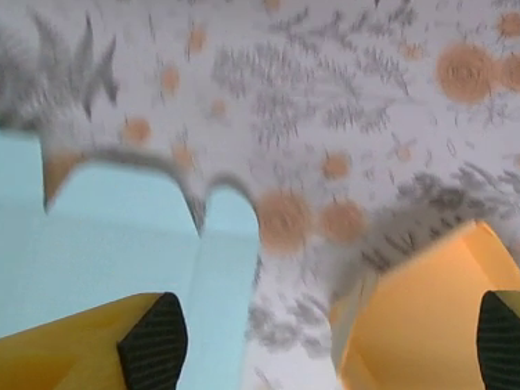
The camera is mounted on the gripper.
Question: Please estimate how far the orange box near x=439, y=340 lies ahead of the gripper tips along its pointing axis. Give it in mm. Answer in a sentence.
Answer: The orange box near x=439, y=340 lies ahead of the gripper tips, along the gripper axis, by 180mm.

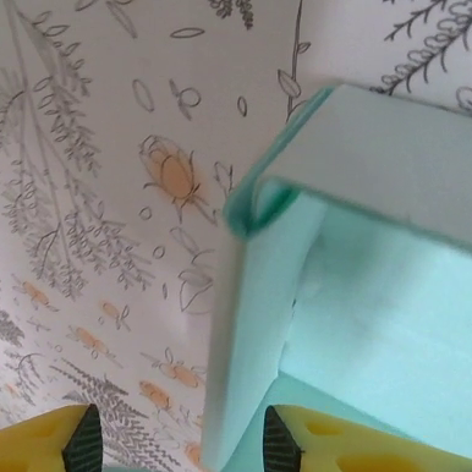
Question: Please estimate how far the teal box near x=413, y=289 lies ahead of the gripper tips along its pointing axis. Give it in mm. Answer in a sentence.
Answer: The teal box near x=413, y=289 lies ahead of the gripper tips, along the gripper axis, by 25mm.

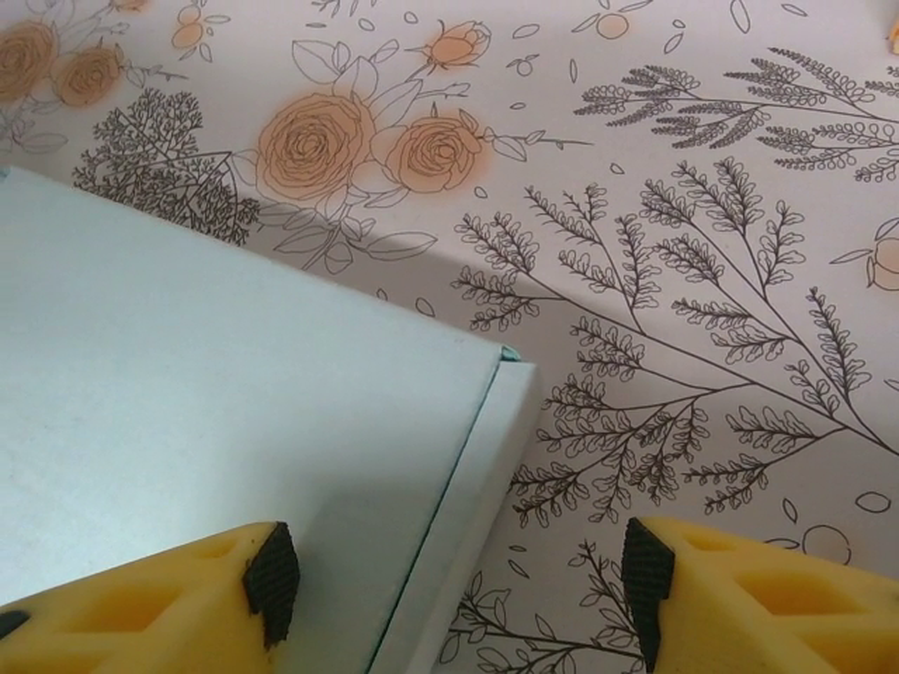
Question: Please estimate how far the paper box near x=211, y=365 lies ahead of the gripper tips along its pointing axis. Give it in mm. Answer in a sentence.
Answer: The paper box near x=211, y=365 lies ahead of the gripper tips, along the gripper axis, by 34mm.

